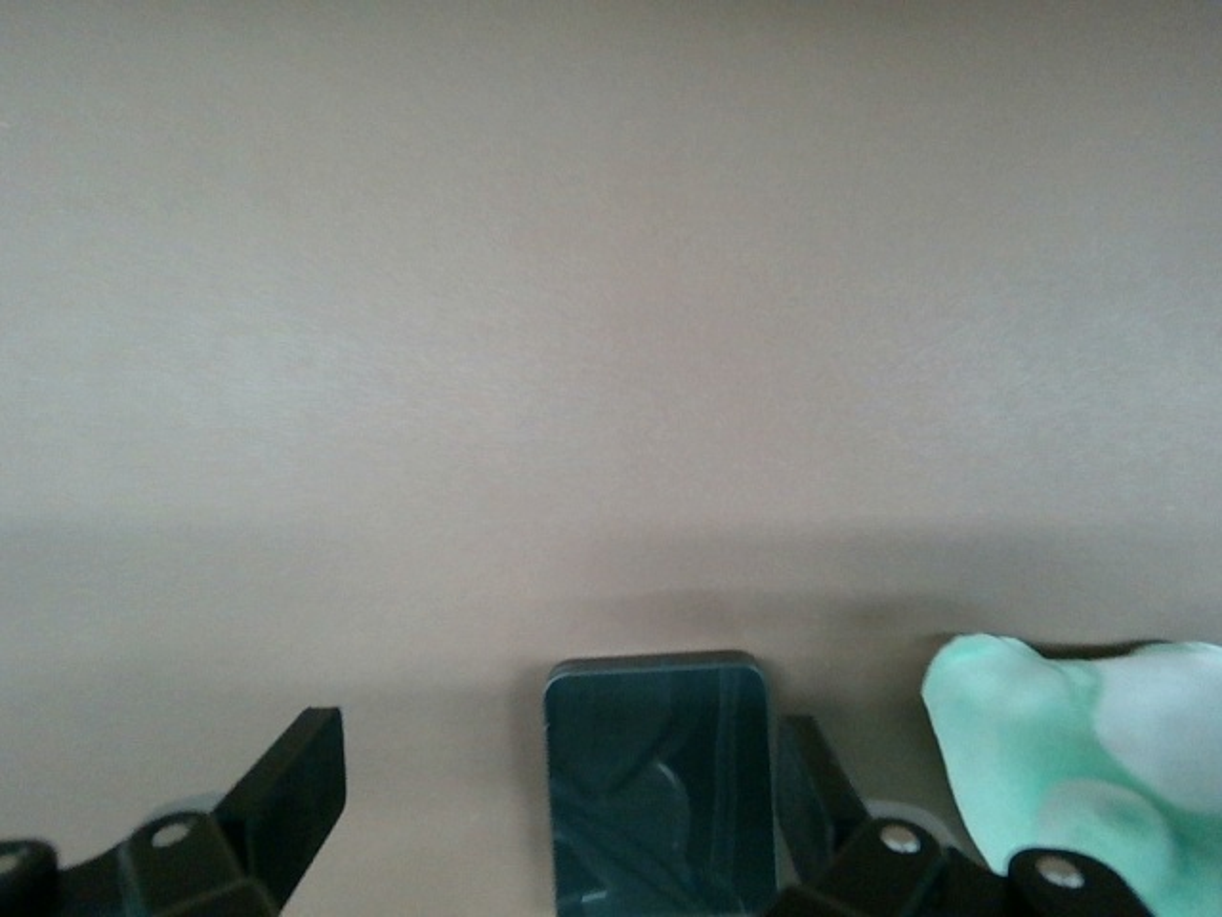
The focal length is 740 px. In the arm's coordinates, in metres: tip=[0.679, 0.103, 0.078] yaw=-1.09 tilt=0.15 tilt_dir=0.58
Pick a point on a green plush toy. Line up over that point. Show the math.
Green plush toy: at (1093, 759)
Going straight down, the gripper lands at: (585, 646)
Offset right in the picture ≈ 0.122 m
Offset up in the picture ≈ -0.012 m
Picture right, in the arm's axes = (cos(yaw), sin(yaw)) = (cos(-1.09), sin(-1.09)) = (0.462, -0.887)
Picture up, in the arm's axes = (-sin(yaw), cos(yaw)) = (0.887, 0.462)
Move = offset right · picture right + offset up · picture up = 0.122 · (0.462, -0.887) + (-0.012) · (0.887, 0.462) = (0.046, -0.114) m
New position = tip + move = (0.679, 0.103) + (0.046, -0.114) = (0.725, -0.011) m
Distance to move = √(0.046² + (-0.114)²) = 0.123 m
Lined up before the move (within 0.02 m)? 0.123 ≥ 0.02, so no
